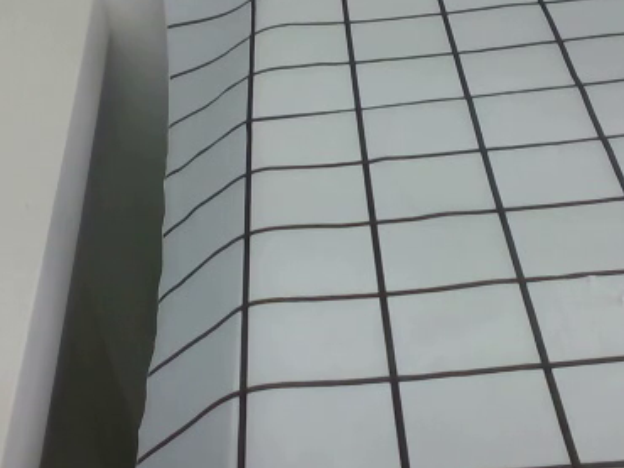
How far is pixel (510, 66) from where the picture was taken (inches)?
approx. 22.8 inches
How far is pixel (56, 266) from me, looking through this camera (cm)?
approx. 49.0 centimeters
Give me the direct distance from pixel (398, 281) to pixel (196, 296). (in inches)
approx. 3.6 inches
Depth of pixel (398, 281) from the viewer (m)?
approx. 0.453 meters
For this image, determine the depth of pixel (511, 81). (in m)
approx. 0.567 meters
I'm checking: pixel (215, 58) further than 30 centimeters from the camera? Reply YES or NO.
YES
